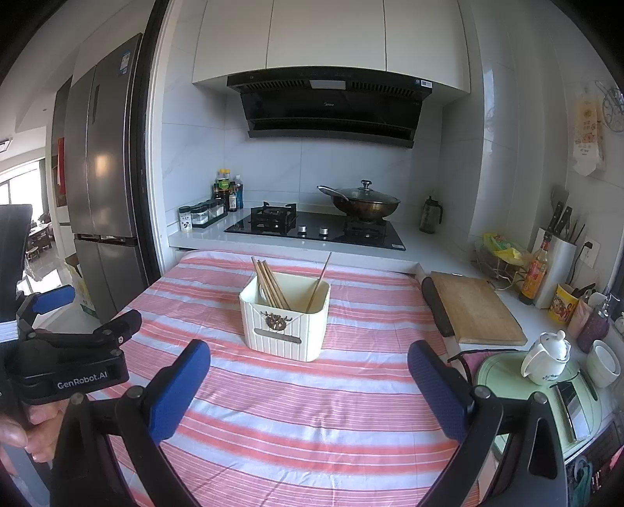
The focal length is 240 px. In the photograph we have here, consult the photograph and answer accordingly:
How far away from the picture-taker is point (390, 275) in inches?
31.90

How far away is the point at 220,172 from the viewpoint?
1251 millimetres

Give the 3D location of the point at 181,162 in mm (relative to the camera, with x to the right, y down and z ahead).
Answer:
(-586, -497, 923)

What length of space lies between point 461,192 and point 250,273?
94.0cm

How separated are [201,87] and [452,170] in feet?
4.351

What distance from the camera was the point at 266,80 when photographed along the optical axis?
793mm

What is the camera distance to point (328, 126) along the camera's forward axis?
42.00 inches

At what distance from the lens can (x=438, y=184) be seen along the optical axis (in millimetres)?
1128

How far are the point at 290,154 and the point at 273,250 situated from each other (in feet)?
2.301

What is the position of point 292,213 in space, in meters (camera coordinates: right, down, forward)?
(-0.077, -0.282, 1.179)

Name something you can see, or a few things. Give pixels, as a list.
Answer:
- green tray (503, 371)

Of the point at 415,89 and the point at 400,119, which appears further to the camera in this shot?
the point at 400,119

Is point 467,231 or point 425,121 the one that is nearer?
point 467,231

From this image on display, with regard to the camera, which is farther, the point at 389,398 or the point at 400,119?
the point at 400,119

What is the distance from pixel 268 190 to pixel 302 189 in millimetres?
208

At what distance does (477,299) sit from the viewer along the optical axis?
54.1 cm

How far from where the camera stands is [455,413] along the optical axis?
0.063 meters

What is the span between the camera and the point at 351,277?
0.787 metres
